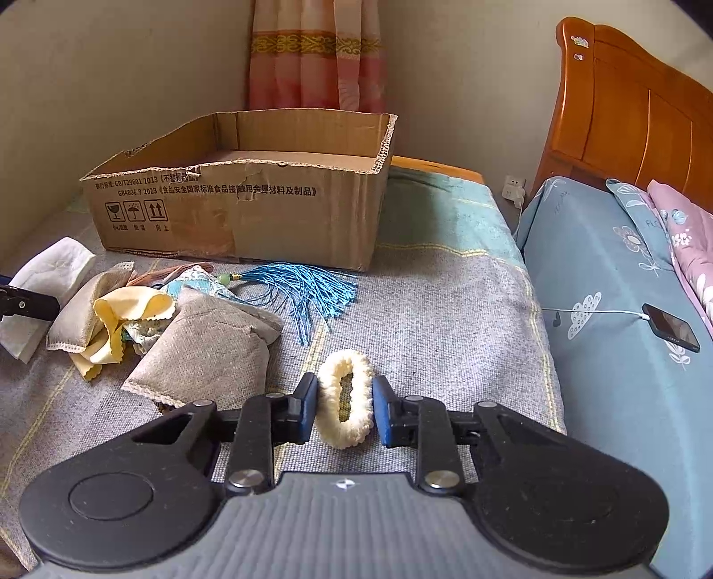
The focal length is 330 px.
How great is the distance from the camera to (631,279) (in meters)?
0.48

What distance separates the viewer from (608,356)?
459mm

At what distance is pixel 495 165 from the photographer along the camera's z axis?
43.34 inches

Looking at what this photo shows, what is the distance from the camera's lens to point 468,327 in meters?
0.21

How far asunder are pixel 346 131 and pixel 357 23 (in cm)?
56.0

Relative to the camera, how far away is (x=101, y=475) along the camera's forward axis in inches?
1.84

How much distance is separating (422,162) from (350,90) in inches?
18.87

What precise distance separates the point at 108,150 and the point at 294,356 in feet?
1.63

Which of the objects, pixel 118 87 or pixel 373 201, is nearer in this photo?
pixel 373 201

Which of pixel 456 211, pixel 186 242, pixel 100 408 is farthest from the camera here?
pixel 456 211

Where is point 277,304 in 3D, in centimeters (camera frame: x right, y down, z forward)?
(-4.5, -0.1, 21.6)

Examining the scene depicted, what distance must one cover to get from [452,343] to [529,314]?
0.08m

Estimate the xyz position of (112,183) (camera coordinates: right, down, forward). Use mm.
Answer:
(-186, -97, 202)

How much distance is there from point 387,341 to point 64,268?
0.25m

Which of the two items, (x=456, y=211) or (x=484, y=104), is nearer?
(x=456, y=211)

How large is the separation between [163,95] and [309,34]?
0.40 m

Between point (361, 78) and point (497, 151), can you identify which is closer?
point (361, 78)

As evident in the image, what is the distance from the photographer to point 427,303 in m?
0.22

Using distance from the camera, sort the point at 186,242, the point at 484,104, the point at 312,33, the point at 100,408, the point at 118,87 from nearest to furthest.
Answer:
the point at 100,408, the point at 186,242, the point at 118,87, the point at 312,33, the point at 484,104

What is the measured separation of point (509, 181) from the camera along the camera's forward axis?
44.11 inches

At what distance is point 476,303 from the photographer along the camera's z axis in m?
0.22

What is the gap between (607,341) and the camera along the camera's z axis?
47.3cm

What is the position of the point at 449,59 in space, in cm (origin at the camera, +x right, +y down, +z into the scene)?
(35.9, -86.0, 87.9)
